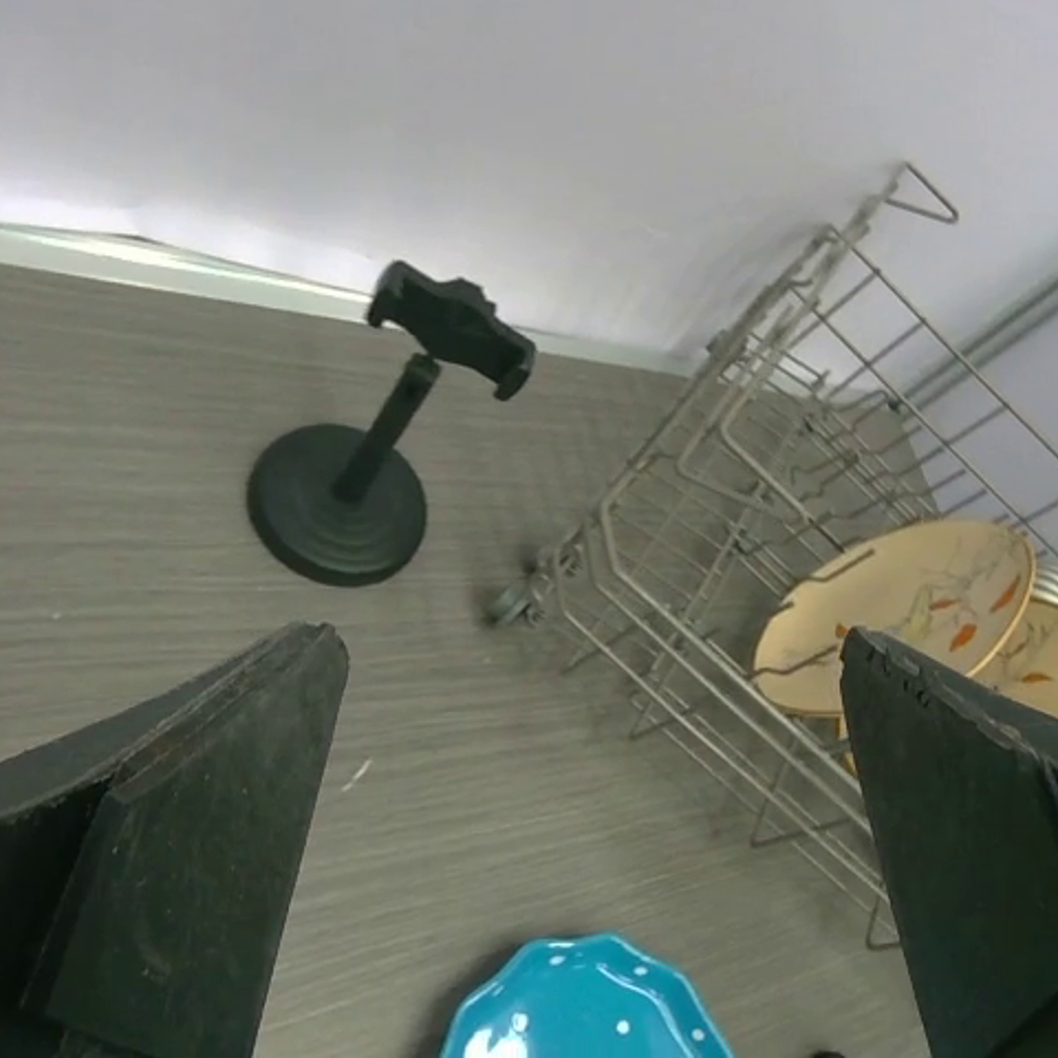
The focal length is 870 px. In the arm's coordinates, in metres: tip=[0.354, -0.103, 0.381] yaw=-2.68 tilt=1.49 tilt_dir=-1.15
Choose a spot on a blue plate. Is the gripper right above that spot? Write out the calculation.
Blue plate: pixel (589, 997)
Spot straight below the gripper: (209, 949)
Error right in the image ≈ 0.203 m
Error up in the image ≈ -0.010 m
Image right, in the arm's axes = (cos(yaw), sin(yaw)) = (cos(-2.68), sin(-2.68)) = (-0.895, -0.445)
Image up, in the arm's axes = (-sin(yaw), cos(yaw)) = (0.445, -0.895)
Move = error right · image right + error up · image up = 0.203 · (-0.895, -0.445) + (-0.010) · (0.445, -0.895) = (-0.186, -0.081) m
Target = tip + move = (0.354, -0.103) + (-0.186, -0.081) = (0.168, -0.184) m
Length of the move = √((-0.186)² + (-0.081)²) = 0.203 m
Lined up (within 0.02 m)? 0.203 ≥ 0.02, so no
